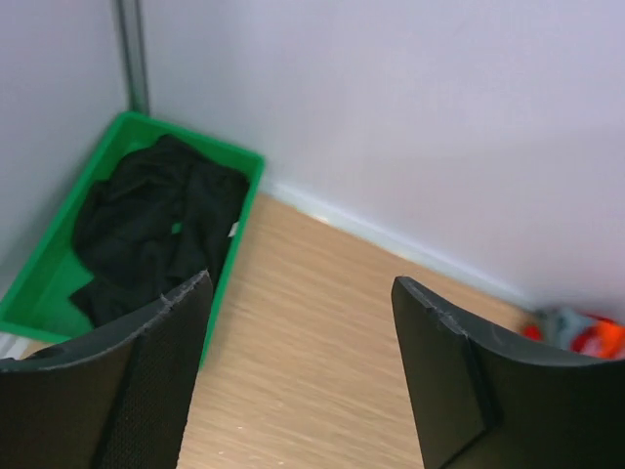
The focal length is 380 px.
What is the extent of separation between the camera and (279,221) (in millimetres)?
676

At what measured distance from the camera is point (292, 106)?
1.805 ft

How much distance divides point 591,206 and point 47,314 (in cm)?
76.0

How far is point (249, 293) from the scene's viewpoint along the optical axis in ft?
1.965

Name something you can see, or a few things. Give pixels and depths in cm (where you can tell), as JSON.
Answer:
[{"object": "green tray", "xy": [242, 231]}, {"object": "crumpled black t-shirt", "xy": [156, 220], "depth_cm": 57.8}]

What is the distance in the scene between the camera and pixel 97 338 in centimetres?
8.7

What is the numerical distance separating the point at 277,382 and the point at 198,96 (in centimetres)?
44.6

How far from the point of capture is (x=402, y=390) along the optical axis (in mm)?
597

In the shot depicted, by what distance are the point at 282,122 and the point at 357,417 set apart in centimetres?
45.3

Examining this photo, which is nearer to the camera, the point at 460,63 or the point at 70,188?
the point at 460,63

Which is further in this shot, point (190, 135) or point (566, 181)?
point (190, 135)

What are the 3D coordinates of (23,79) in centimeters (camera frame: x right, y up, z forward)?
(-30.2, 16.4, 39.6)

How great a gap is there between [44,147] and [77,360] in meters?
0.513

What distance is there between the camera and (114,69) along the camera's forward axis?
53.9 cm

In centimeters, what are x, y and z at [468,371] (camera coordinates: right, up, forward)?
(3.4, -3.0, 8.4)

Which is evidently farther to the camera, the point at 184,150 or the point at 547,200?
the point at 184,150

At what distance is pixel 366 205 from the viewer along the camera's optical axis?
0.680 meters

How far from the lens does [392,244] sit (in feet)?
2.356
